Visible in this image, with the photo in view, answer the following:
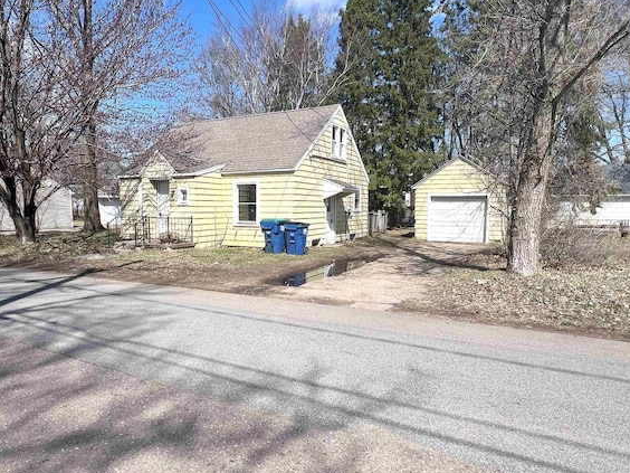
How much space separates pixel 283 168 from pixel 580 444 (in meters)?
13.4

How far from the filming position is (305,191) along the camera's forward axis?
53.4ft

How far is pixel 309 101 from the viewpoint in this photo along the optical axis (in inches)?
1261

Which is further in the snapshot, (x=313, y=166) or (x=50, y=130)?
(x=313, y=166)

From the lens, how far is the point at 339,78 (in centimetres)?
2958

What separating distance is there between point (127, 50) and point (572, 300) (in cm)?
1461

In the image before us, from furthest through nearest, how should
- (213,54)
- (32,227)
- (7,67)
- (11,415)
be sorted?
(213,54), (32,227), (7,67), (11,415)

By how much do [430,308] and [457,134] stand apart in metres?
31.8

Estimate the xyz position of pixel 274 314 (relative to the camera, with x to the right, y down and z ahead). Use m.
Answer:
(-0.62, 1.18, 6.73)

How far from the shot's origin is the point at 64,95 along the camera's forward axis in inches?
552

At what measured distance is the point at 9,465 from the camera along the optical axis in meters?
2.70

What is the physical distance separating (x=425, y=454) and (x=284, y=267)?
930 centimetres

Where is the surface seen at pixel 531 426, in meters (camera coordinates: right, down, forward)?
(1.59, 1.40, 3.32)

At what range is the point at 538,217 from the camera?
374 inches

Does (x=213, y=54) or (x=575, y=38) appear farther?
(x=213, y=54)

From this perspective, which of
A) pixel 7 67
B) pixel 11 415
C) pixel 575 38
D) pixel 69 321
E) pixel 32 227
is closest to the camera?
pixel 11 415

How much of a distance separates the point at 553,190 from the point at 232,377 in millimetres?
11118

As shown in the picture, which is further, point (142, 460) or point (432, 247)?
point (432, 247)

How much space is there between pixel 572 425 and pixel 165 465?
9.46ft

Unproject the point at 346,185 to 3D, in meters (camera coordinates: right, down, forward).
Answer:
(1.37, -2.22, 19.59)

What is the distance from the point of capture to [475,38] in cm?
1066

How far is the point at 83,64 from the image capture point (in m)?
14.2

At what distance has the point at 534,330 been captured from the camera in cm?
611
